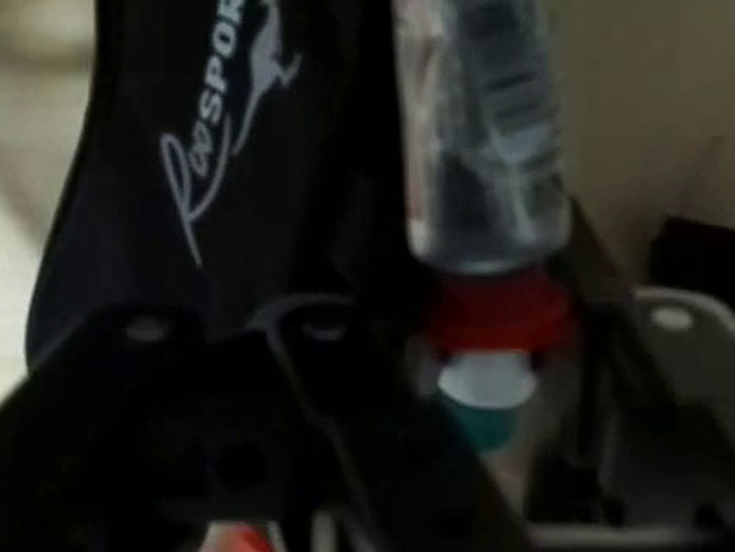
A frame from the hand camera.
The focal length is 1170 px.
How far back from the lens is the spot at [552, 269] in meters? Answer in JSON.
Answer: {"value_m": 0.155}
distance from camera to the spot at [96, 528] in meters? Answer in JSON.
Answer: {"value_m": 0.098}
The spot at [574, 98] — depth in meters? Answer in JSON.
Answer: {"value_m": 0.275}
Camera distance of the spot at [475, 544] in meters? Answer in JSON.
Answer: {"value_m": 0.090}
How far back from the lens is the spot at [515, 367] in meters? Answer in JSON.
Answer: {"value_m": 0.147}
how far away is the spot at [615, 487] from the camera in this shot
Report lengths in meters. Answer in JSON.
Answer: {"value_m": 0.146}
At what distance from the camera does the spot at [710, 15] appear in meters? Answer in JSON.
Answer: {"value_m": 0.277}
